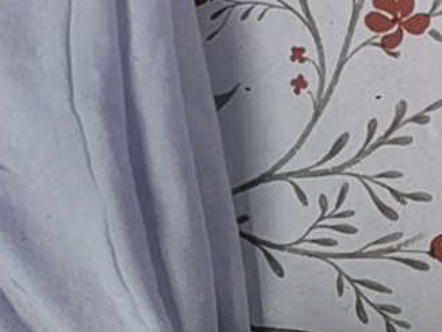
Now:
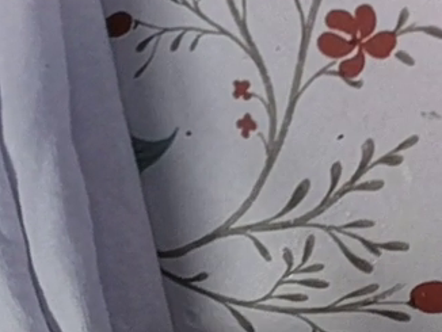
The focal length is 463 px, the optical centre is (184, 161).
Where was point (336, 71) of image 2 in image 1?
[379, 43]
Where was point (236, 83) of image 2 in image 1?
[294, 49]
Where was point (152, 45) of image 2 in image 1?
[225, 15]
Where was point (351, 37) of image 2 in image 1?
[393, 16]
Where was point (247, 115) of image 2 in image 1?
[300, 76]
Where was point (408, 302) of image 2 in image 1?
[428, 252]
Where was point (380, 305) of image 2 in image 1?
[402, 253]
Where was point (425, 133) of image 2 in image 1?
out of view
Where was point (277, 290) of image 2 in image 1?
[309, 234]
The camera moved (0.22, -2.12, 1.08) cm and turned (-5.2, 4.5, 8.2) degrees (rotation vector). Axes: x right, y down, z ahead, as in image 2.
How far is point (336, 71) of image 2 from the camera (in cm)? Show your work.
Same point in image 1: (379, 43)
Lens distortion: too large to triangulate
Estimated depth: about 7.5 cm
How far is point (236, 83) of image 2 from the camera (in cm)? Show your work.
Same point in image 1: (294, 49)
Lens distortion: too large to triangulate
Estimated depth: about 8.4 cm
